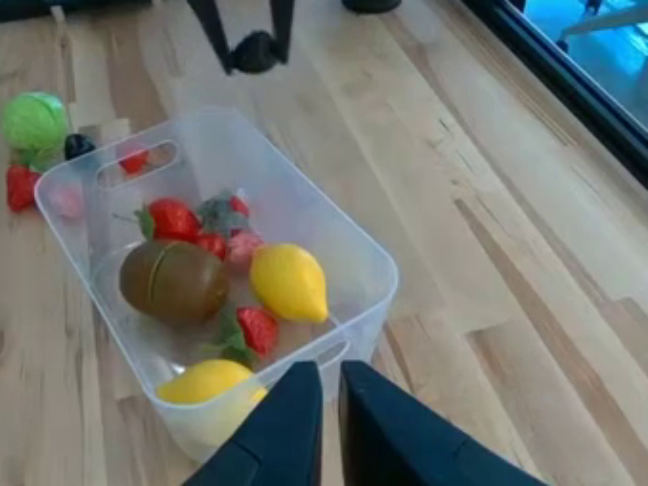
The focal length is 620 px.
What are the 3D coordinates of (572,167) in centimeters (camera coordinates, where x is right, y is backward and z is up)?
(19.1, -50.1, 5.8)

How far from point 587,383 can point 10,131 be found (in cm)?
45.1

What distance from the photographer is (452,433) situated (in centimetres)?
7.8

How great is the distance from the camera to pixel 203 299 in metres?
0.35

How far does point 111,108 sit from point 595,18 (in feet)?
6.92

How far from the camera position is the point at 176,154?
1.367 feet

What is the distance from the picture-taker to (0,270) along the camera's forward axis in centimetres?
42.0

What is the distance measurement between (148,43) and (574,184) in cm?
42.4

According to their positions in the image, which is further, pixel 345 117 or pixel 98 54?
pixel 98 54

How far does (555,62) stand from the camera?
22.88 inches

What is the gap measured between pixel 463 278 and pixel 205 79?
31.3 cm

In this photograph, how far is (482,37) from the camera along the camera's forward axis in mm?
636

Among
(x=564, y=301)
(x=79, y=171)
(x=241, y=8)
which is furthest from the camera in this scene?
(x=241, y=8)

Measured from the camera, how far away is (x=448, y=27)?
2.128ft

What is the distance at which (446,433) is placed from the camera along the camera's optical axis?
3.06 inches

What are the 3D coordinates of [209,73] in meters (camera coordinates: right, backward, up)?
(-0.109, -0.590, 0.159)

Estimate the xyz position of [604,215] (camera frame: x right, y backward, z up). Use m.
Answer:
(0.200, -0.465, 0.019)

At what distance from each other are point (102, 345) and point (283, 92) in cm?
29.3

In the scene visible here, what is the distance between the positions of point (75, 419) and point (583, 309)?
32.0cm

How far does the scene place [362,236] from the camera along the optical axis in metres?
0.33

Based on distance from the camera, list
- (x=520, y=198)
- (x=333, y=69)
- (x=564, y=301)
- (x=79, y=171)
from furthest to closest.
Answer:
1. (x=333, y=69)
2. (x=520, y=198)
3. (x=564, y=301)
4. (x=79, y=171)

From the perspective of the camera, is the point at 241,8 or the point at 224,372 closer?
the point at 224,372

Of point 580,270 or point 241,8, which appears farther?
point 241,8
